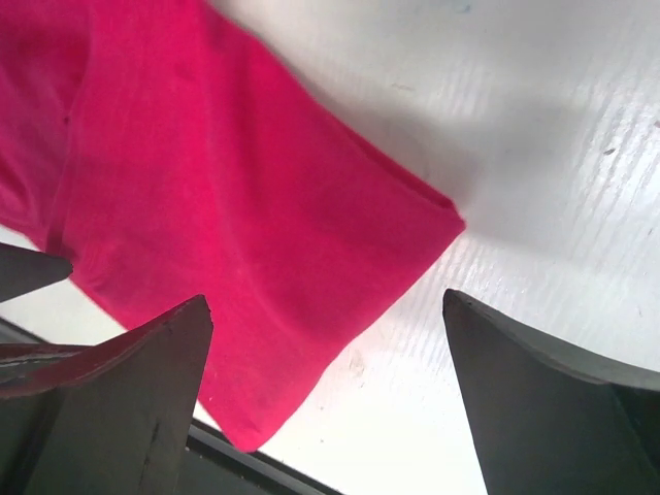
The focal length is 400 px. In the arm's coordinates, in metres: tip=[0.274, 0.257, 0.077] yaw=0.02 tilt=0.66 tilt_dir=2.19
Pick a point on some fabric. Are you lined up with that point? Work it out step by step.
Fabric: at (170, 162)
Going straight down, the gripper lands at: (376, 255)
Error right in the picture: about -0.124 m
Error up in the picture: about 0.040 m
Picture right, in the arm's axes = (cos(yaw), sin(yaw)) = (cos(0.02), sin(0.02)) = (1.000, 0.020)
Picture up, in the arm's axes = (-sin(yaw), cos(yaw)) = (-0.020, 1.000)
Move = error right * picture right + error up * picture up = -0.124 * (1.000, 0.020) + 0.040 * (-0.020, 1.000) = (-0.125, 0.038) m
Target = tip + move = (0.274, 0.257) + (-0.125, 0.038) = (0.149, 0.295) m
Length of the move = sqrt((-0.125)^2 + 0.038^2) = 0.131 m
Lined up (within 0.02 m)? 0.131 >= 0.02, so no
